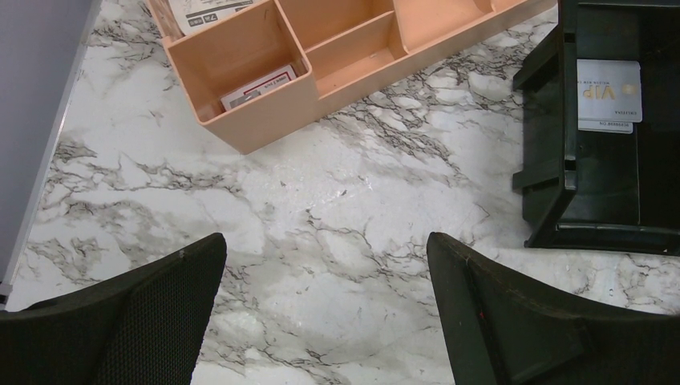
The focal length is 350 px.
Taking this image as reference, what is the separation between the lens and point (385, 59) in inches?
12.16

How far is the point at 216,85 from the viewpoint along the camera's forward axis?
0.974ft

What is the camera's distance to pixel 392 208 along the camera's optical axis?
1.005ft

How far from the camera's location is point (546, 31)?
319mm

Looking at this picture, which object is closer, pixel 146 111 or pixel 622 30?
pixel 622 30

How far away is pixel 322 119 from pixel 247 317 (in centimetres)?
18.7

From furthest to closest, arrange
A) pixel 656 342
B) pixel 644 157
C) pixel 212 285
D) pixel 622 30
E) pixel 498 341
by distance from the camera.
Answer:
pixel 644 157, pixel 622 30, pixel 212 285, pixel 498 341, pixel 656 342

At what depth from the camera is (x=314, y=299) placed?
0.300m

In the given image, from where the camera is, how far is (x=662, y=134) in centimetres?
28.2

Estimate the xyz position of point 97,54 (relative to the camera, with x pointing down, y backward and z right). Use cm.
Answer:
(-13.8, -33.1, -23.7)

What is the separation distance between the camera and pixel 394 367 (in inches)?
11.48

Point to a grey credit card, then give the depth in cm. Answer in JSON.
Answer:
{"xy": [609, 90], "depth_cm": 30.2}

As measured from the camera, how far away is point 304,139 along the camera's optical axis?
316mm

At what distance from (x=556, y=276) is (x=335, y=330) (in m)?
0.195

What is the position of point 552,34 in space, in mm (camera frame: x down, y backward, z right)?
(-121, -255, 155)

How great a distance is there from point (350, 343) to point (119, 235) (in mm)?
227

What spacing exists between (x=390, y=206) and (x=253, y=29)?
17.8cm
